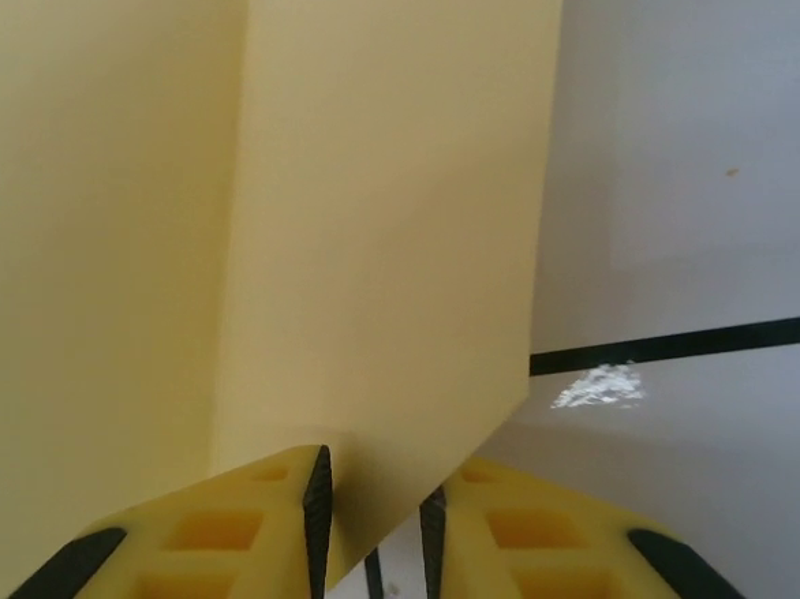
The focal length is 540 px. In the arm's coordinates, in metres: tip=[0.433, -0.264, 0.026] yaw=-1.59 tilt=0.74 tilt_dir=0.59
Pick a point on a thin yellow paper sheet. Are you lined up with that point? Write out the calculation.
Thin yellow paper sheet: pixel (399, 77)
Going straight down, the gripper lands at: (375, 471)
Error right in the picture ≈ 0.004 m
Error up in the picture ≈ 0.073 m
Picture right, in the arm's axes = (cos(yaw), sin(yaw)) = (cos(-1.59), sin(-1.59)) = (-0.019, -1.000)
Picture up, in the arm's axes = (-sin(yaw), cos(yaw)) = (1.000, -0.019)
Move = error right × picture right + error up × picture up = 0.004 × (-0.019, -1.000) + 0.073 × (1.000, -0.019) = (0.073, -0.005) m
Goal = tip + move = (0.433, -0.264) + (0.073, -0.005) = (0.506, -0.269) m
Distance to move = √(0.073² + (-0.005)²) = 0.073 m
Lined up (within 0.02 m)? 0.073 ≥ 0.02, so no
